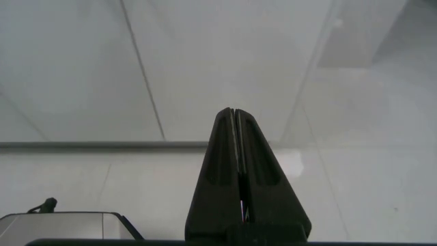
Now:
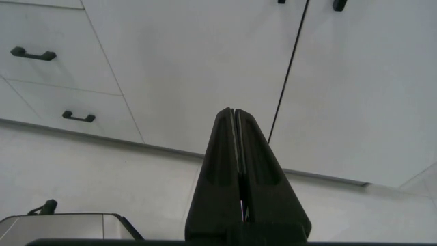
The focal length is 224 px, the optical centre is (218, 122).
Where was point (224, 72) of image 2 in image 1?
[88, 57]
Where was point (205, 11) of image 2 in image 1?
[39, 0]
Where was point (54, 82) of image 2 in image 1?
out of view
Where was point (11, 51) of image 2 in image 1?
out of view
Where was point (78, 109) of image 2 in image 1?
out of view
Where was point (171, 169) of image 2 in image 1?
[90, 163]
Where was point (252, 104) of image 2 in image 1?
[129, 85]
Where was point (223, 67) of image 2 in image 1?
[84, 52]
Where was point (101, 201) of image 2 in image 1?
[15, 205]
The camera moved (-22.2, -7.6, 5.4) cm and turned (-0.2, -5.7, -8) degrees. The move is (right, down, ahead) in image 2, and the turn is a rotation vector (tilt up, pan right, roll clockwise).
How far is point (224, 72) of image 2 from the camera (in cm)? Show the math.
Match in image 1: (88, 57)
Lens distortion: small
With the camera's turn undone = (88, 57) rotated by (0.2, 5.7, 8) degrees = (126, 44)
Disparity in x = 126 - 224 = -98 px
Pixels from centre = 126 - 218 = -92 px
Depth = (focal length * move right - pixels from centre * move ahead) / disparity = (224 * (-22.2) - (-92) * 5.4) / (-98) = (-4972.8 - (-496.8)) / (-98) = -4476 / (-98) = 45.7 cm
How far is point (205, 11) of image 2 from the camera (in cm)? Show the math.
Match in image 1: (39, 0)
Lens distortion: small
With the camera's turn undone = (39, 0) rotated by (0.2, 5.7, 8) degrees = (90, -14)
Disparity in x = 90 - 205 = -115 px
Pixels from centre = 90 - 218 = -128 px
Depth = (focal length * move right - pixels from centre * move ahead) / disparity = (224 * (-22.2) - (-128) * 5.4) / (-115) = (-4972.8 - (-691.2)) / (-115) = -4281.6 / (-115) = 37.2 cm
